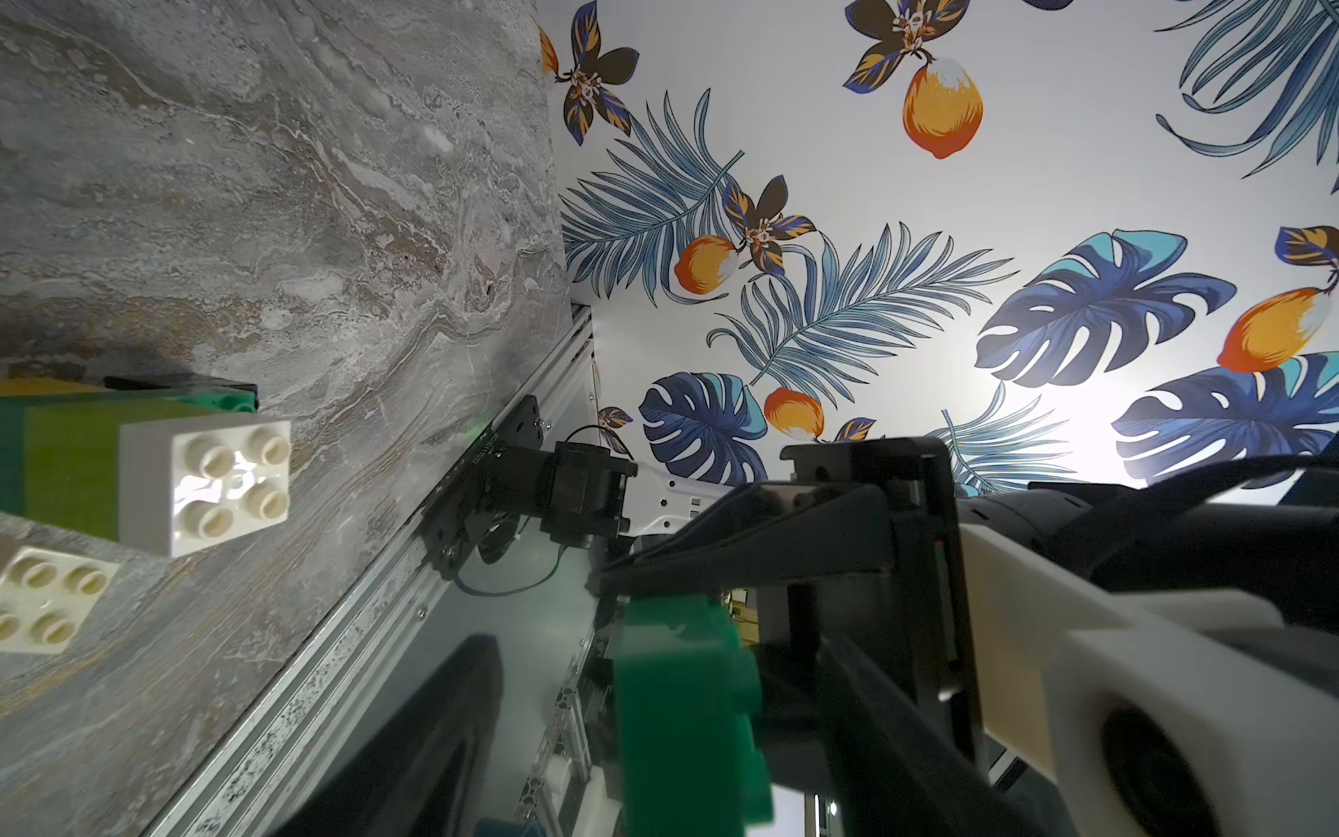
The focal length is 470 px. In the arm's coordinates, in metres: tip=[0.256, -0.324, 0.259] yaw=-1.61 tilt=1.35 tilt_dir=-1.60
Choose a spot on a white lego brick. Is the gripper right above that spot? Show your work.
White lego brick: pixel (202, 469)
Spot straight below the gripper: (660, 663)
Error right in the picture ~ 0.016 m (as if seen from straight overhead; perspective puts the point's pixel left of the landing spot)
Error up in the picture ~ 0.015 m
Picture right, in the arm's axes = (cos(yaw), sin(yaw)) = (cos(-1.61), sin(-1.61)) = (-0.039, -0.999)
Picture up, in the arm's axes = (-sin(yaw), cos(yaw)) = (0.999, -0.039)
Move = error right * picture right + error up * picture up = 0.016 * (-0.039, -0.999) + 0.015 * (0.999, -0.039) = (0.014, -0.017) m
New position = tip + move = (0.256, -0.324) + (0.014, -0.017) = (0.270, -0.341) m
Distance to move = sqrt(0.014**2 + (-0.017)**2) = 0.022 m
Lined up (within 0.02 m)? 0.022 >= 0.02, so no
